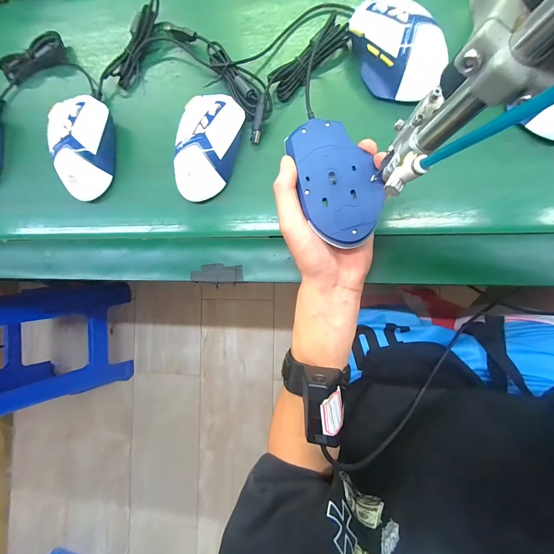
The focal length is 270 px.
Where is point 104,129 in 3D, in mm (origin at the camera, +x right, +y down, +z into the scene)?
(-214, -182, 337)

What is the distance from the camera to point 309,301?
256 mm

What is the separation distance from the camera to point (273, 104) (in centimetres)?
32.5

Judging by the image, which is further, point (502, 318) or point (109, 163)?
point (502, 318)

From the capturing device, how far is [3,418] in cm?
147.1

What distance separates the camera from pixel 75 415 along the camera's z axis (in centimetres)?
121.9

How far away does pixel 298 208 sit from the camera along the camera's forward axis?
0.776 ft

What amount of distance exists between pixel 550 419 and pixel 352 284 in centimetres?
25.7

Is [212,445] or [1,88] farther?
[212,445]

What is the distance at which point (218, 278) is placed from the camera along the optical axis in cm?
31.9

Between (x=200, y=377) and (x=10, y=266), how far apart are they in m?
0.90

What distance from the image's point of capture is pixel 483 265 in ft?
0.89

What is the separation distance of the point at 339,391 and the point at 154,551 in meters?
1.65

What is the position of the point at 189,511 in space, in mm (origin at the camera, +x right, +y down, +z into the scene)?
(-387, 1033, 1200)

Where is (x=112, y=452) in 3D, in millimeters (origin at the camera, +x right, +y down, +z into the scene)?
(-765, 815, 1267)

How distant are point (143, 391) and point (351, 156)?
131.4 cm

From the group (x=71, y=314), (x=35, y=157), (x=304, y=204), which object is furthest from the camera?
(x=71, y=314)

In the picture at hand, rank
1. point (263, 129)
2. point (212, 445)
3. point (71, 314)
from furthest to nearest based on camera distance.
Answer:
point (212, 445)
point (71, 314)
point (263, 129)

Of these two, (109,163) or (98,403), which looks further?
(98,403)

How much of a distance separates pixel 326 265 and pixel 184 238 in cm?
18.7

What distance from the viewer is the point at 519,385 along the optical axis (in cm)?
38.9

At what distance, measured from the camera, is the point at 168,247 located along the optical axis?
333mm

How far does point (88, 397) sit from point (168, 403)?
34.0 centimetres
